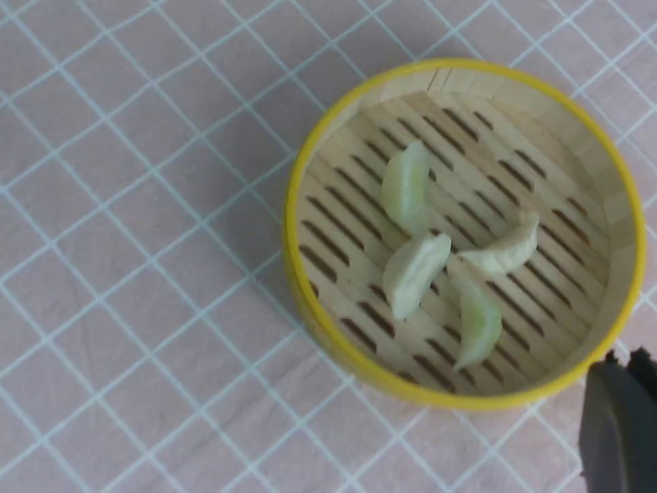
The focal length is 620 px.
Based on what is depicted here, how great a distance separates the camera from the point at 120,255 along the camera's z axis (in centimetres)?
42.0

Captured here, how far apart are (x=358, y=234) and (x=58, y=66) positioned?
0.781 feet

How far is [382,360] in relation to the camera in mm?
384

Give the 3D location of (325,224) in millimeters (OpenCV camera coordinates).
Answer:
(-2, -14, 400)

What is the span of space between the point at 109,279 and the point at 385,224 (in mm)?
182

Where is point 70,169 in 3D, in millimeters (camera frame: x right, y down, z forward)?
(-170, -51, 431)

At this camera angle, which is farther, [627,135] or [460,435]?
[627,135]

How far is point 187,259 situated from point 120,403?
100 millimetres

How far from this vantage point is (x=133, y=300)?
41.4 centimetres

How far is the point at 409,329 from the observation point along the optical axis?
389 millimetres

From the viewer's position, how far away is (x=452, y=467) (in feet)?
1.31

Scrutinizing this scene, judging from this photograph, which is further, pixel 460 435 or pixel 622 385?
pixel 460 435

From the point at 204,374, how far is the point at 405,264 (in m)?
0.15

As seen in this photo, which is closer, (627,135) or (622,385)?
(622,385)

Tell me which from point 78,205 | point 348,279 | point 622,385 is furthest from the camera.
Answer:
point 78,205

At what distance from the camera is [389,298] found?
0.38 meters

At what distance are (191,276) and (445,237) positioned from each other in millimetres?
169

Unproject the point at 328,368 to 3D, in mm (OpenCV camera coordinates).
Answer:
(0, 80, 410)

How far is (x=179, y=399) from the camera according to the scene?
0.40 metres

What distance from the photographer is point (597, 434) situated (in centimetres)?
9.0

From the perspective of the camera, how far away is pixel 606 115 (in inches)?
18.01

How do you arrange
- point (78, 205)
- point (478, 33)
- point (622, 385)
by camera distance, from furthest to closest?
point (478, 33) → point (78, 205) → point (622, 385)

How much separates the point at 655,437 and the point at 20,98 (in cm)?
45.4
